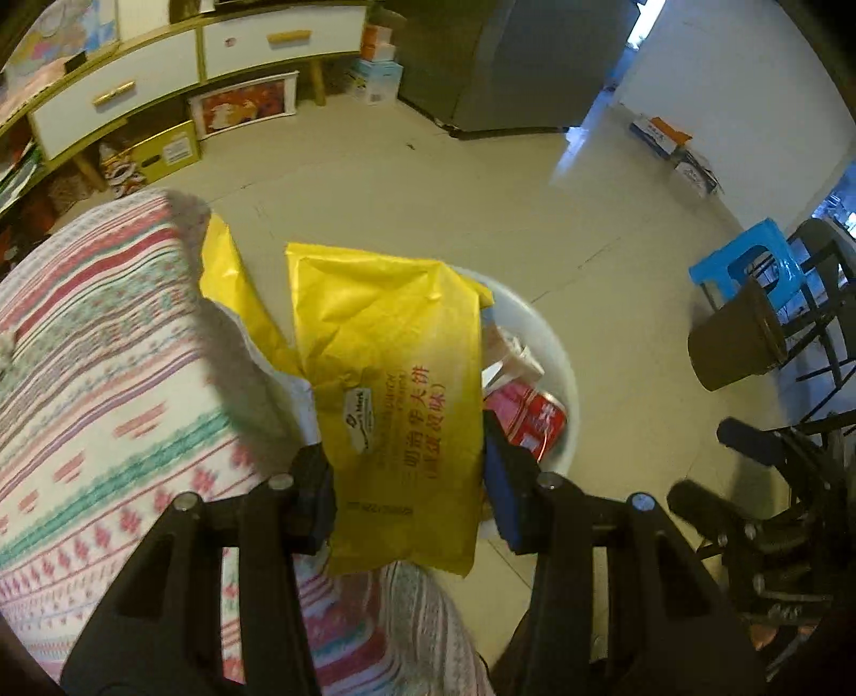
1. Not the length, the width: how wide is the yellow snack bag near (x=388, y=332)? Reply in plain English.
5.1 centimeters wide.
